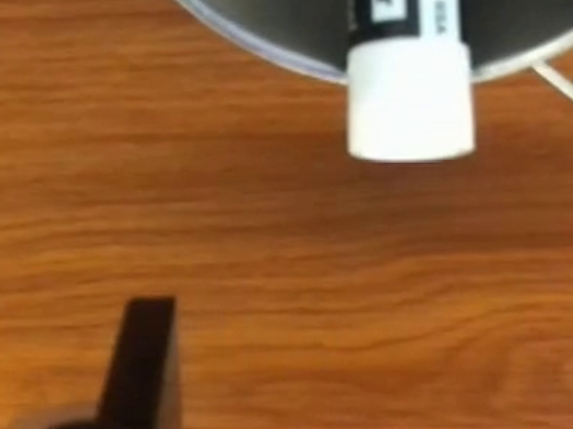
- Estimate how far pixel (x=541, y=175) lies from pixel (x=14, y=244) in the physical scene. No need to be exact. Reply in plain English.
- approx 14 centimeters
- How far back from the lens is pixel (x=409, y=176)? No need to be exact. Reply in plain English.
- 27 centimeters or so.
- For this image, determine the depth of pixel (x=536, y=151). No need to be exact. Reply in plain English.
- Around 26 centimeters.
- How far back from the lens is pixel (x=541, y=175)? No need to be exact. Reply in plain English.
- Maybe 27 centimeters.
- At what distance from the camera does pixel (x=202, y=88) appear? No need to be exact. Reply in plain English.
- I'd say 26 centimeters.
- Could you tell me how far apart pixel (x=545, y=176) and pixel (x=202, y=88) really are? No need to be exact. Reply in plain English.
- About 9 centimeters, straight-line.
